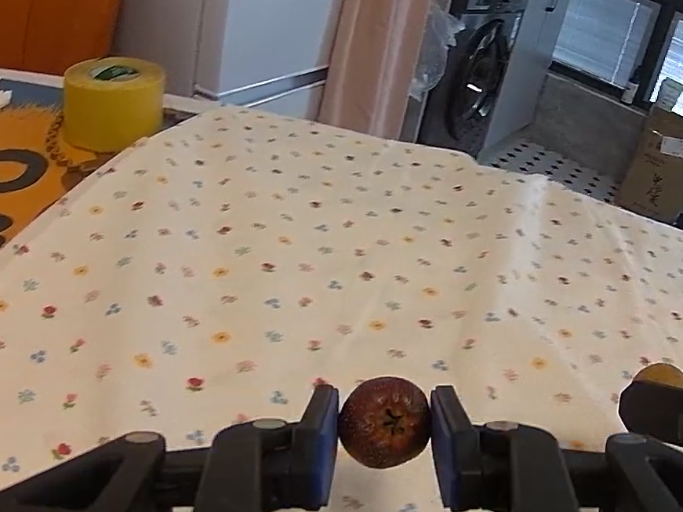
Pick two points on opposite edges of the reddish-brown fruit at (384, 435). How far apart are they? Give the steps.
Real size ≈ 2.3 cm
Endpoints: (384, 376), (384, 469)
Size in pixels = 469 - 376 = 93 px
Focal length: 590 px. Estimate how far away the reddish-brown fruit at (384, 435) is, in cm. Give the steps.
Depth = focal length × real size / size in pixels = 590 × 2.3 / 93 = 14.6 cm
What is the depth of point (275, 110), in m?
1.06
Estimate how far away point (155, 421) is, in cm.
20.6
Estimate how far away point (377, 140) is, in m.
0.50
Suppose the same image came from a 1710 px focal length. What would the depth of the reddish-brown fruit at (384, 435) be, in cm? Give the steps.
Depth = focal length × real size / size in pixels = 1710 × 2.3 / 93 = 42.3 cm
